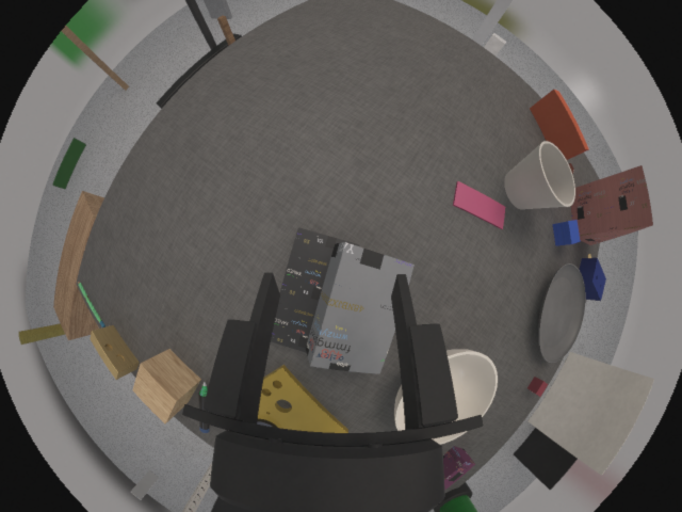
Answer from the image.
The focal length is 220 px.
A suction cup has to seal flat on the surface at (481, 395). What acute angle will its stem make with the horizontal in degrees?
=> Around 18 degrees.
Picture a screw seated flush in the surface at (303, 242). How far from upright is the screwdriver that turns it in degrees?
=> Around 0 degrees.
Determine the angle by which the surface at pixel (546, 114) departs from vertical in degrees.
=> Around 0 degrees.
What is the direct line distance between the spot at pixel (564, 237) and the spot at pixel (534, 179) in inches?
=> Around 6.0 inches.
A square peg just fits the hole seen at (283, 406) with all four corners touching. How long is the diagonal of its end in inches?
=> Around 0.8 inches.
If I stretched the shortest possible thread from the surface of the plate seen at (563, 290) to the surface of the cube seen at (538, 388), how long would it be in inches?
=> Around 1.3 inches.
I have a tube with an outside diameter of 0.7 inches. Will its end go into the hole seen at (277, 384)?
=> No.
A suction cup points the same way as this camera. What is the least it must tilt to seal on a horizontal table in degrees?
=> Around 3 degrees.
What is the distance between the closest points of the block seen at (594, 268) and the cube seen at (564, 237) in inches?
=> Around 3.2 inches.
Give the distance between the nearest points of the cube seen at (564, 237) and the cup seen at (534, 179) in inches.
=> Around 2.5 inches.
